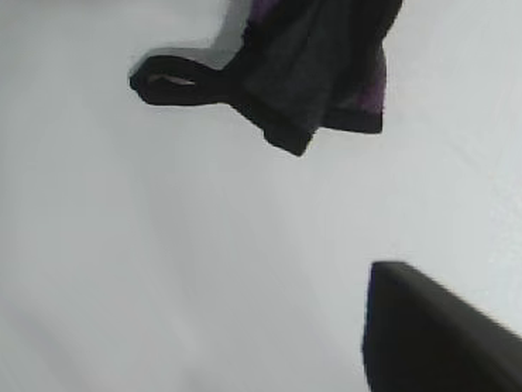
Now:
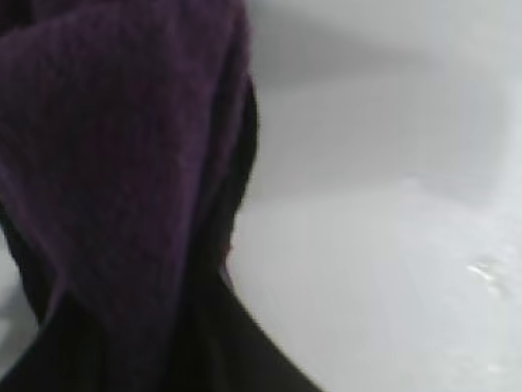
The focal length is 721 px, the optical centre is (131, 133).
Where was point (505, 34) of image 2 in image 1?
out of view
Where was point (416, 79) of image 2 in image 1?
out of view
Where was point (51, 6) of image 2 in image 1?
out of view
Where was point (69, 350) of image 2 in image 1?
on the gripper
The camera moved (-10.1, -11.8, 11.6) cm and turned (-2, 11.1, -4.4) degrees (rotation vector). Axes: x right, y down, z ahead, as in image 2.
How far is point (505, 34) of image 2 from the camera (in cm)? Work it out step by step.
Same point in image 1: out of view, so can't triangulate
Depth ≈ 12.6 cm
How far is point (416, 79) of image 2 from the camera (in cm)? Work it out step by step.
Same point in image 1: out of view, so can't triangulate
Depth ≈ 13.0 cm
